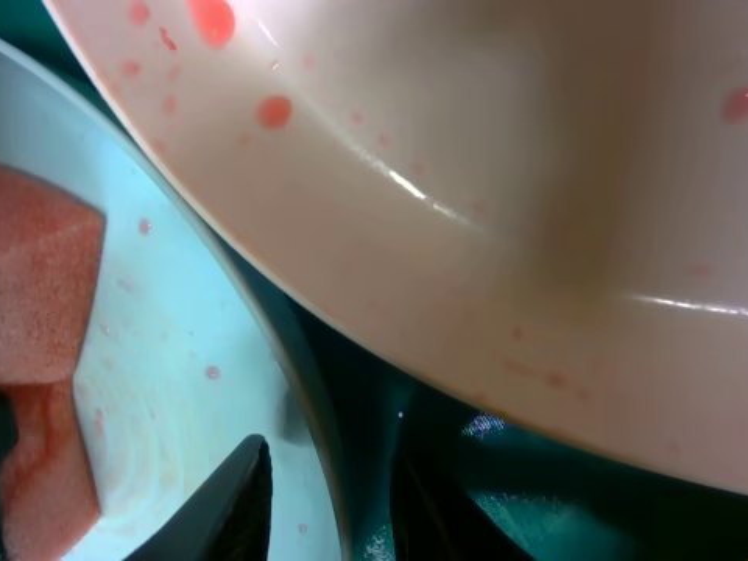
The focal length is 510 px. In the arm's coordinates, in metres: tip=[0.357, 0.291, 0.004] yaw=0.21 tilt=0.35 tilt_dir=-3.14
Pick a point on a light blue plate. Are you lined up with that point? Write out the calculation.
Light blue plate: pixel (179, 359)
Going straight down, the gripper lands at: (328, 464)
Error right in the image ≈ -0.034 m
Error up in the image ≈ 0.013 m
Image right, in the arm's axes = (cos(yaw), sin(yaw)) = (cos(0.21), sin(0.21)) = (0.978, 0.208)
Image up, in the arm's axes = (-sin(yaw), cos(yaw)) = (-0.208, 0.978)
Move = error right * image right + error up * image up = -0.034 * (0.978, 0.208) + 0.013 * (-0.208, 0.978) = (-0.036, 0.006) m
New position = tip + move = (0.357, 0.291) + (-0.036, 0.006) = (0.321, 0.297) m
Length of the move = sqrt((-0.036)^2 + 0.006^2) = 0.036 m
Lined up (within 0.02 m)? 0.036 >= 0.02, so no
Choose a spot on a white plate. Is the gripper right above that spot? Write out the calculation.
White plate: pixel (538, 186)
Going straight down, the gripper lands at: (328, 464)
Error right in the image ≈ 0.030 m
Error up in the image ≈ 0.054 m
Image right, in the arm's axes = (cos(yaw), sin(yaw)) = (cos(0.21), sin(0.21)) = (0.978, 0.208)
Image up, in the arm's axes = (-sin(yaw), cos(yaw)) = (-0.208, 0.978)
Move = error right * image right + error up * image up = 0.030 * (0.978, 0.208) + 0.054 * (-0.208, 0.978) = (0.018, 0.059) m
New position = tip + move = (0.357, 0.291) + (0.018, 0.059) = (0.375, 0.350) m
Length of the move = sqrt(0.018^2 + 0.059^2) = 0.062 m
Lined up (within 0.02 m)? 0.062 >= 0.02, so no
